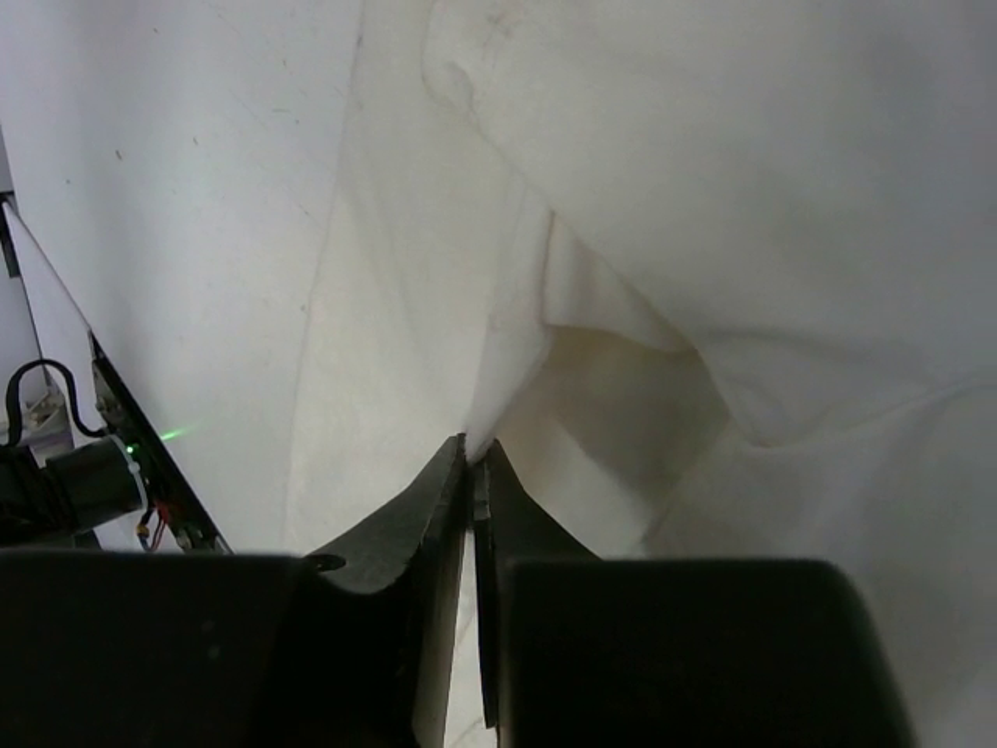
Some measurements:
The gripper must shift which way to line up with the cream shirt at x=623, y=376, left or right?
A) left
B) right
B
Compute the distance along the gripper's forward axis from the finger tips to the cream shirt at x=623, y=376. Use centimetres.
0.9 cm.
